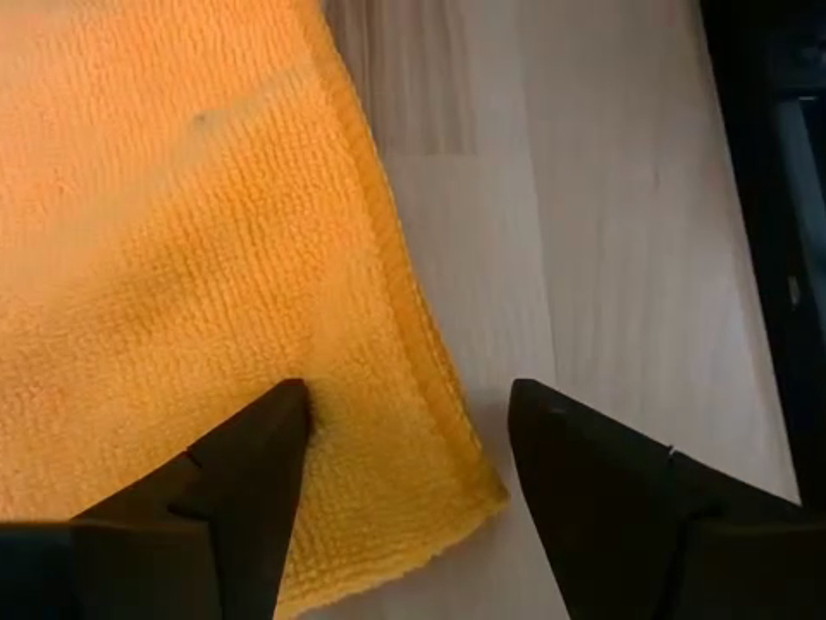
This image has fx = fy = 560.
what depth is the cloth at x=98, y=240 at
In mm, please. Answer: It's roughly 110 millimetres from the lens.
The cloth at x=98, y=240: does the gripper go up or down in its camera picture to point straight at it? Answer: Head up to aim at the cloth at x=98, y=240.
what's the side-to-side gap from the fingers to the cloth at x=98, y=240
In mm, please. Answer: Around 60 millimetres left.
